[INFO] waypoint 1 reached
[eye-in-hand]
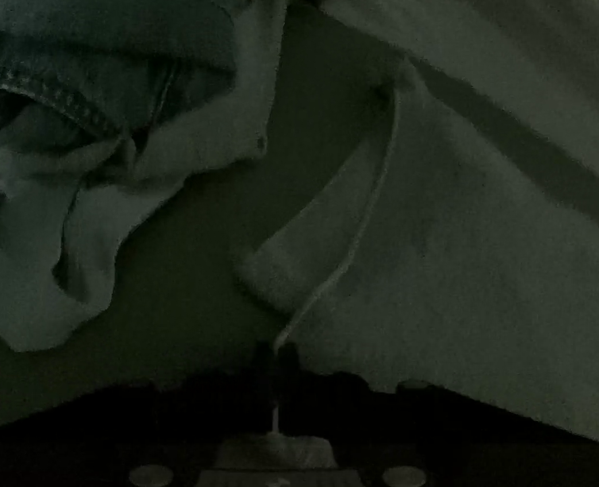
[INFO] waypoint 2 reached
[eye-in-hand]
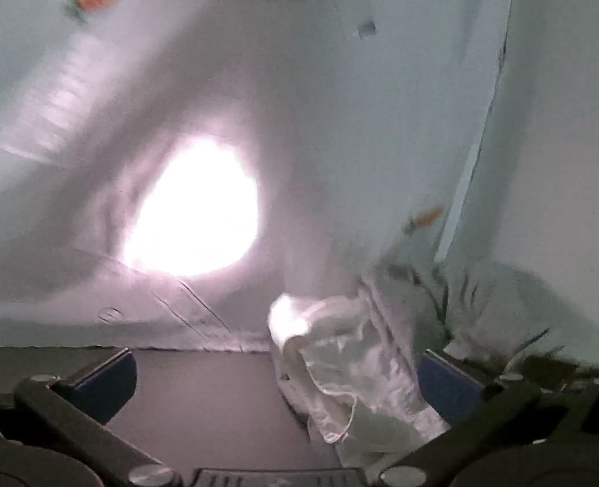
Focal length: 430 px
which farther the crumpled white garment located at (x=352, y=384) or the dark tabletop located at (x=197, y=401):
dark tabletop
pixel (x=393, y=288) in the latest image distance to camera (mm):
518
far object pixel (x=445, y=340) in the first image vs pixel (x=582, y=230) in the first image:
pixel (x=582, y=230) in the first image
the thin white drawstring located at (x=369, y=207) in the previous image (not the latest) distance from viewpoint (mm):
244
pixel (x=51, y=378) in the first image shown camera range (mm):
148
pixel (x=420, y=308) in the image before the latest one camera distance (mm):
217
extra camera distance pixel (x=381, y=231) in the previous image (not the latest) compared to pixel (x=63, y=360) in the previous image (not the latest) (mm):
84
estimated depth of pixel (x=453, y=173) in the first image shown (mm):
281
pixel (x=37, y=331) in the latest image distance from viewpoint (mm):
475
